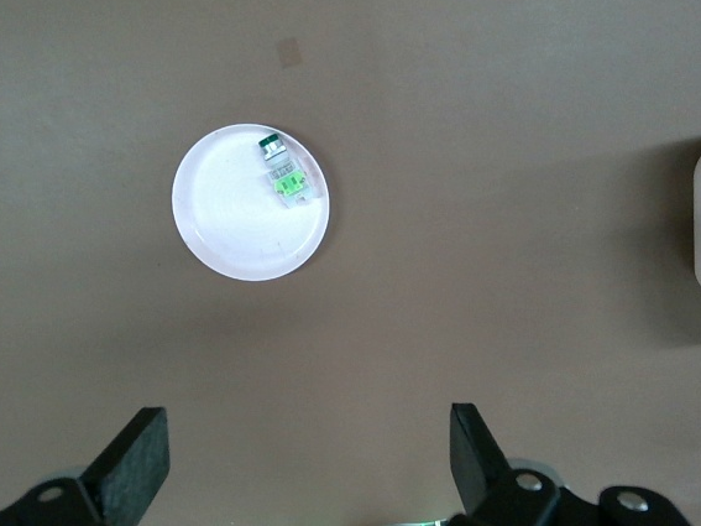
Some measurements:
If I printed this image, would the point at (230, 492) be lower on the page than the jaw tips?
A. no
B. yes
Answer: B
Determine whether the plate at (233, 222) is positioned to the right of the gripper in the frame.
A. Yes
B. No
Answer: B
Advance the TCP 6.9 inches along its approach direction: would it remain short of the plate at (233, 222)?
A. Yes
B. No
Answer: A
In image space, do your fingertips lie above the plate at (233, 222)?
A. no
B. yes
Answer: A
